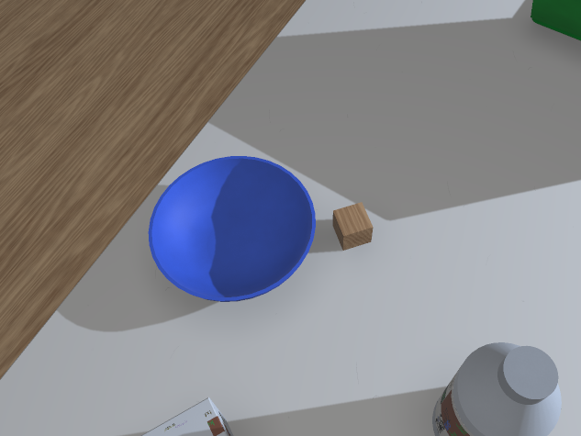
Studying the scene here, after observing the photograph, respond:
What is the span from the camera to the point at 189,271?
1.668ft

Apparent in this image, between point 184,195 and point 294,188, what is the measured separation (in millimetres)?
103

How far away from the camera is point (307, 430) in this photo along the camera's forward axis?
445mm

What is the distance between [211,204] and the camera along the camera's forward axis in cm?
54.7

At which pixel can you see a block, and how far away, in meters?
[352,226], 0.504 meters

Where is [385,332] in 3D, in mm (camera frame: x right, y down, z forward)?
(81, 98, 481)

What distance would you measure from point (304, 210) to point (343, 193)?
59 millimetres

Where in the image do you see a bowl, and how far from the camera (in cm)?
[232, 229], 53.8 cm

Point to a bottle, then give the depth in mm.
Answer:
[500, 395], 325 mm

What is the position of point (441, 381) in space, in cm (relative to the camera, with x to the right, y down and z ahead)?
(12.3, 13.3, 45.7)

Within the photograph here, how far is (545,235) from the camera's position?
0.518 meters

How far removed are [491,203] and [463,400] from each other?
0.246 metres

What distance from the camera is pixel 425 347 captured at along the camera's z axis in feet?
1.549

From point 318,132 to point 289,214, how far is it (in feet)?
0.368

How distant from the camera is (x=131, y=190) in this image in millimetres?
1678

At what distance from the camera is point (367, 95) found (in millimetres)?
618

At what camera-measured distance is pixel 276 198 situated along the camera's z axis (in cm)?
53.9
